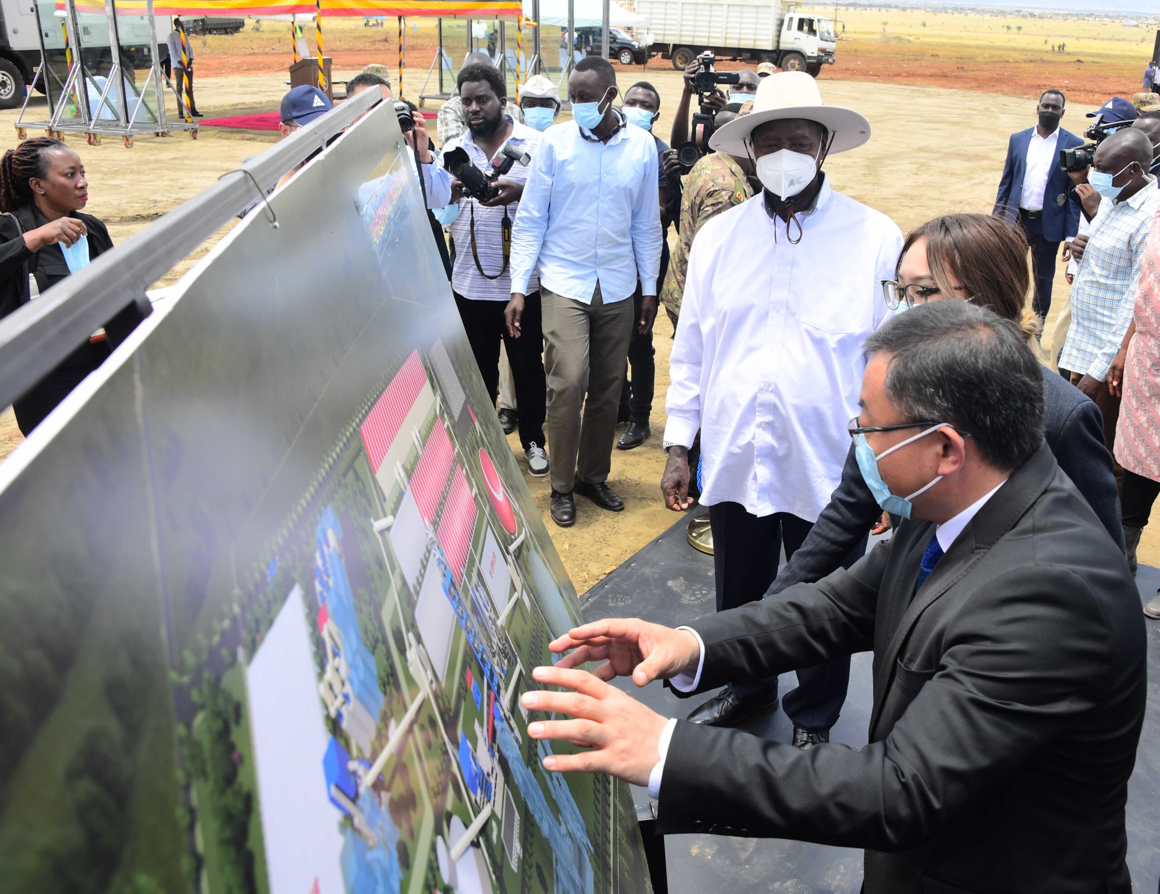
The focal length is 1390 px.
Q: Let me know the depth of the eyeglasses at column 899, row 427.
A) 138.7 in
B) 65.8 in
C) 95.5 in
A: B
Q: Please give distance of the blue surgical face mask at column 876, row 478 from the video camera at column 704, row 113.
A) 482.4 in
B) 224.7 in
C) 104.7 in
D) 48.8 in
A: C
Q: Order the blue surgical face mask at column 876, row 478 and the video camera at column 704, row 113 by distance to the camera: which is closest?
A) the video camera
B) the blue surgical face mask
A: B
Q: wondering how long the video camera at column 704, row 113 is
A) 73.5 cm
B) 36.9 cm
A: B
